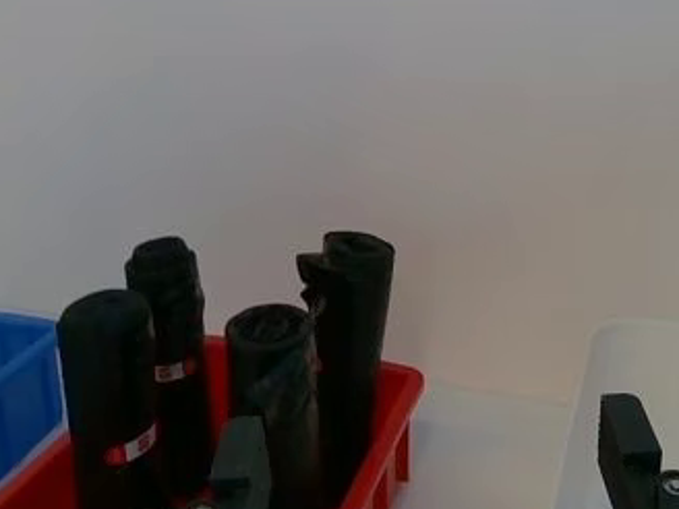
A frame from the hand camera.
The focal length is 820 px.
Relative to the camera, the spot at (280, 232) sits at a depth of 25.3 in.
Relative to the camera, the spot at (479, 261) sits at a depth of 23.0 in.
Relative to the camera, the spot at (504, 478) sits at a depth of 21.1 in.
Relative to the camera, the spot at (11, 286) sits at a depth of 30.3 in.
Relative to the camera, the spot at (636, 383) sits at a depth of 19.1 in.
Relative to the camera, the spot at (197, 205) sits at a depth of 26.0 in.
